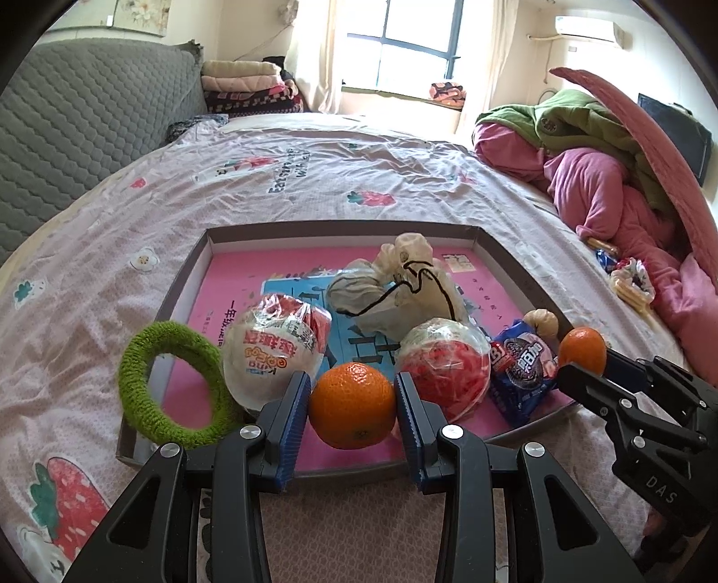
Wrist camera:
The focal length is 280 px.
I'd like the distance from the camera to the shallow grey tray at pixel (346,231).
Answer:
Approximately 27 centimeters.
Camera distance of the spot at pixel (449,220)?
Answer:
Approximately 37 centimeters.
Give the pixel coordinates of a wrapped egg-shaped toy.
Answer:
(274,348)
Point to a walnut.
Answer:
(543,321)
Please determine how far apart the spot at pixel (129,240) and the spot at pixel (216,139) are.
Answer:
Approximately 57 centimeters.
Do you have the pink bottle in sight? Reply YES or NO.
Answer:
NO.
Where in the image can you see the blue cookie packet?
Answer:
(521,368)
